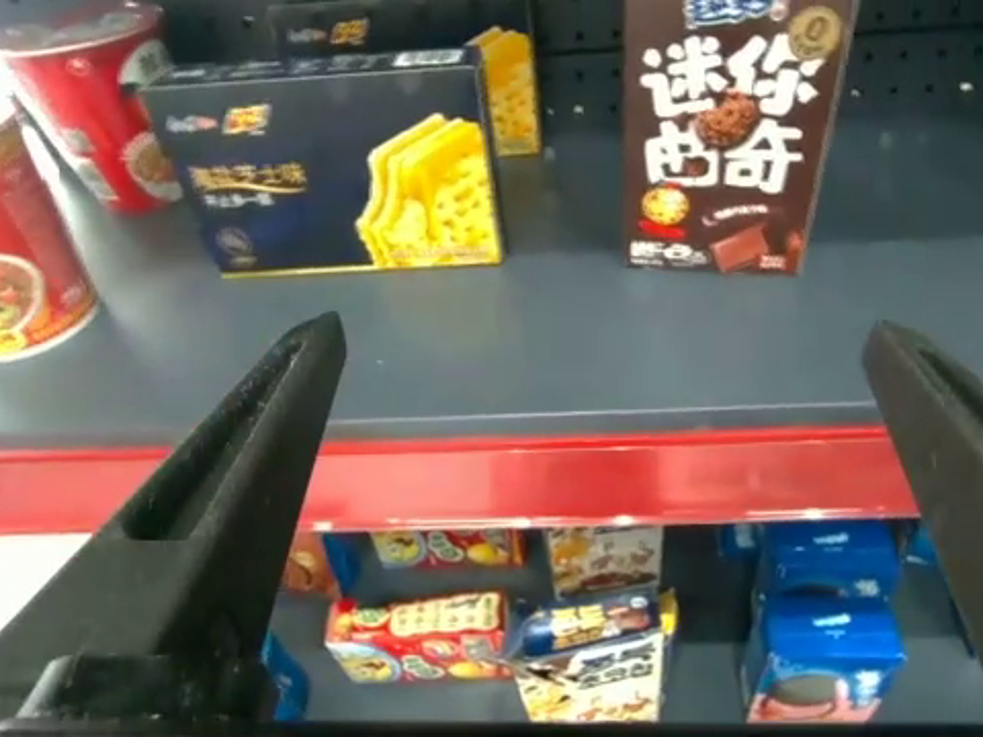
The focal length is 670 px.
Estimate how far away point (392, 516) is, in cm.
28.0
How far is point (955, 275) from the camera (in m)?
0.327
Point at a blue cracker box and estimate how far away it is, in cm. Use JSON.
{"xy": [332, 158], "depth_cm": 32.4}
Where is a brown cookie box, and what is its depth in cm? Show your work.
Location: (740, 125)
Edges: (626, 135), (826, 137)
Span in the image = √((826 − 626)² + (137 − 135)²) = 200 px
True span ≈ 8.7 cm
Distance = focal length × true span ÷ span in the image = 670 × 8.7 ÷ 200 = 29.1 cm
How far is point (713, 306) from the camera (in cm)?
31.9
